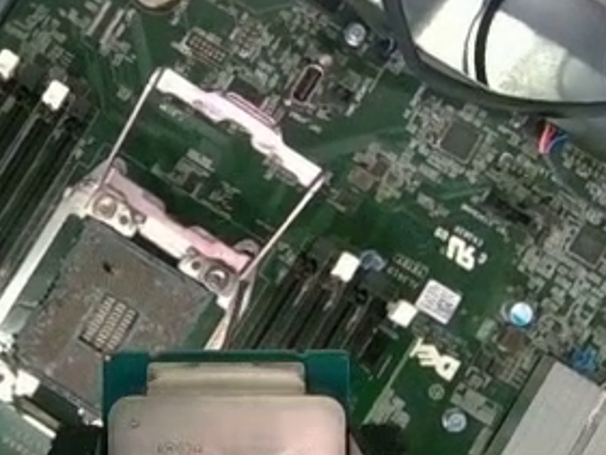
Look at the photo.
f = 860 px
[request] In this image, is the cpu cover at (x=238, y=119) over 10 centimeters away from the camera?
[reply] Yes.
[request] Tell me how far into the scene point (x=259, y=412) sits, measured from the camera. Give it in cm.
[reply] Roughly 15.9 centimeters.
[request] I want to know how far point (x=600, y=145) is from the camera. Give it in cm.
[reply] Roughly 33.4 centimeters.
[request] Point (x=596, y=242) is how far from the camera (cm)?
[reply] Roughly 32.4 centimeters.
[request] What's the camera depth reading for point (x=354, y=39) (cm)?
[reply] Roughly 30.9 centimeters.
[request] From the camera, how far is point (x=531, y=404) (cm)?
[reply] Roughly 31.3 centimeters.
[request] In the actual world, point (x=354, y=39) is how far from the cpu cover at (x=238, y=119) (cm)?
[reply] Roughly 5.1 centimeters.
